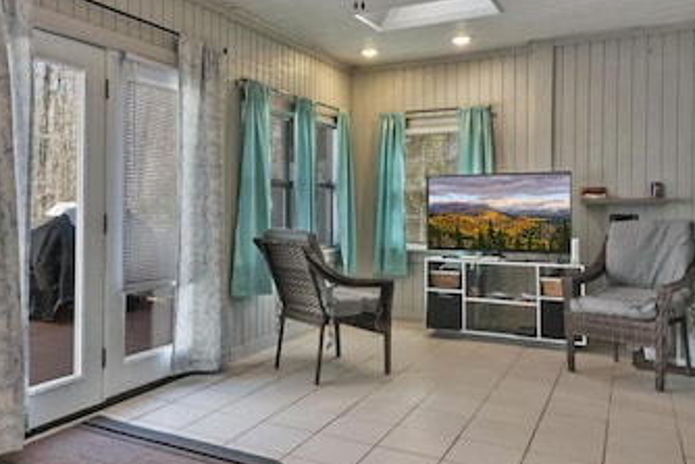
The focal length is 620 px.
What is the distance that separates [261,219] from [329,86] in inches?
75.4

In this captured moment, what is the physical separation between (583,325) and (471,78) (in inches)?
99.5

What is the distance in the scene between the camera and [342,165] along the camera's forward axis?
5.89m

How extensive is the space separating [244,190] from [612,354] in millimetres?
3004

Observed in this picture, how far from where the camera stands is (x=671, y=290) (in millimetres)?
4132

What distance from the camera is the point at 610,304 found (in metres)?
4.30

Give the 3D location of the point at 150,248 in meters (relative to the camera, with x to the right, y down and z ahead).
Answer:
(-1.23, 0.10, 3.70)

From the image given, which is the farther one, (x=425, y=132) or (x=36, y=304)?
(x=425, y=132)

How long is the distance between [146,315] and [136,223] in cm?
58

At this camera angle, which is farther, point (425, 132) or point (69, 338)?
point (425, 132)

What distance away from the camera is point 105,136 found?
3.26 meters

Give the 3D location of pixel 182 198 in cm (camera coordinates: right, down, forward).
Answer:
(-107, -22, 382)

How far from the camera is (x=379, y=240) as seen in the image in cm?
607

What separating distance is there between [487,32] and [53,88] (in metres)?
3.49

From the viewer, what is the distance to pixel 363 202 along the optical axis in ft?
20.8

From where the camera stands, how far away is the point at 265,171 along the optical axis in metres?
4.51

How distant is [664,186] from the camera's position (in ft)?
17.1

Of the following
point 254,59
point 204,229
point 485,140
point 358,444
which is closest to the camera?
point 358,444

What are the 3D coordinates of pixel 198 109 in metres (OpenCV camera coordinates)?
(-0.98, -0.80, 3.86)

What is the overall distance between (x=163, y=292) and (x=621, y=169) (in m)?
3.79

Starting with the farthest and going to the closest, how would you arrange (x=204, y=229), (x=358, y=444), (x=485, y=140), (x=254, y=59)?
(x=485, y=140)
(x=254, y=59)
(x=204, y=229)
(x=358, y=444)

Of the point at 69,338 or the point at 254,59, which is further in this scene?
the point at 254,59

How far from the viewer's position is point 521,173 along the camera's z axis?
210 inches
